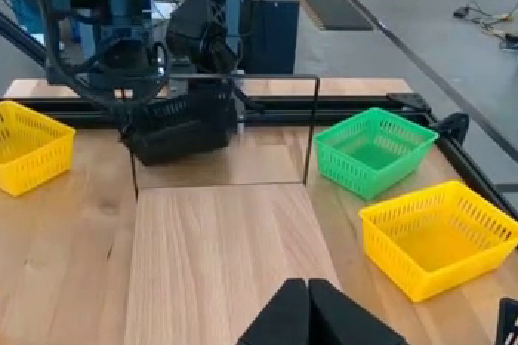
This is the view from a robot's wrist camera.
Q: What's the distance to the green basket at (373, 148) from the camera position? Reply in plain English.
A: 0.744 m, roughly.
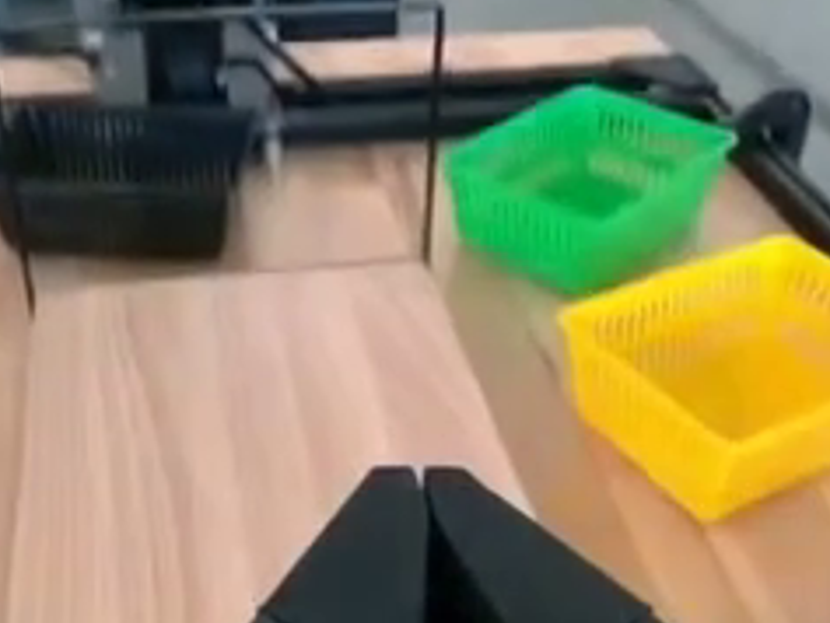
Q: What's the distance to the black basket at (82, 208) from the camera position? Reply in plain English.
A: 0.667 m, roughly.
